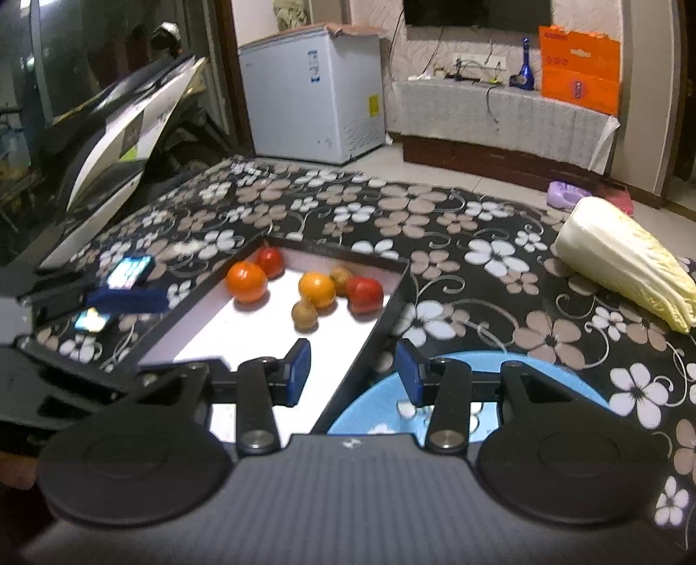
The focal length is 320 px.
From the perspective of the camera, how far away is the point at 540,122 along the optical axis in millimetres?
1264

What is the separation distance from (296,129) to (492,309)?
193.9 centimetres

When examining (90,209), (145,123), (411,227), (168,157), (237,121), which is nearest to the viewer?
(411,227)

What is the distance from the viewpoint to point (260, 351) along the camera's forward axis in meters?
0.266

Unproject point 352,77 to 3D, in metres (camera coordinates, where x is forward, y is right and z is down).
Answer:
(1.691, -0.005, -1.131)

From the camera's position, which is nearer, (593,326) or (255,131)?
(593,326)

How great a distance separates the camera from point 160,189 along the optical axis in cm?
105.2

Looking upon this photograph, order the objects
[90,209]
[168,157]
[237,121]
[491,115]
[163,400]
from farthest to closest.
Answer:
[237,121]
[491,115]
[168,157]
[90,209]
[163,400]

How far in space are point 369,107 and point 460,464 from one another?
216.1cm

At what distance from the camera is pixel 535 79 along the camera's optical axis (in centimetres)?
138.4

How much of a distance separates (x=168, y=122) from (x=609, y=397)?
1402mm

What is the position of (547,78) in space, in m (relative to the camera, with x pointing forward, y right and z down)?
(1.146, 0.935, -0.907)

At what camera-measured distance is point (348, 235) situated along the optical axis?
413mm

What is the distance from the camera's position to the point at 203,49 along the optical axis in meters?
1.802

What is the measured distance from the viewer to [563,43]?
3.159 ft

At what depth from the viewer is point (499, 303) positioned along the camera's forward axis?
0.288 metres

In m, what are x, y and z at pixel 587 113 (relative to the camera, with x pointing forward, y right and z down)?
(1.079, 1.092, -0.716)

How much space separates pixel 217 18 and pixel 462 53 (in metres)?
1.707

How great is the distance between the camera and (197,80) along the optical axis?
1.046 metres

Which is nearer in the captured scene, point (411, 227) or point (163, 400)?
point (163, 400)

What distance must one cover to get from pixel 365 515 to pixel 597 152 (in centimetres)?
170.8

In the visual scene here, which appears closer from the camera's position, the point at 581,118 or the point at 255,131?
the point at 581,118

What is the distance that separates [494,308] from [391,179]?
151.9 cm
